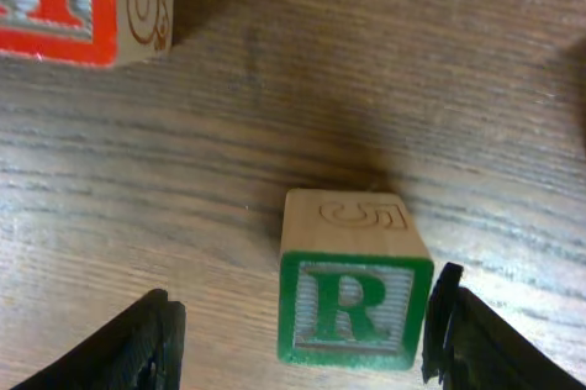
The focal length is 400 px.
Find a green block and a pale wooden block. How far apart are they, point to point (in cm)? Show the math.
Green block: at (353, 296), depth ≈ 8.1 cm
Pale wooden block: at (355, 261), depth ≈ 7.8 cm
Gap across the image ≈ 0.8 cm
Depth gap = 8.1 - 7.8 = 0.3 cm
Distance = √(gap across the image² + depth gap²) = √(0.8² + 0.3²) = 0.9 cm
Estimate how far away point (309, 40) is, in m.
0.093
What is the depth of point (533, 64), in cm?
9.3
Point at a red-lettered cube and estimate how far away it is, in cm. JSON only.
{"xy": [66, 3], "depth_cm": 6.3}
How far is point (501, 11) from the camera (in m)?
0.089
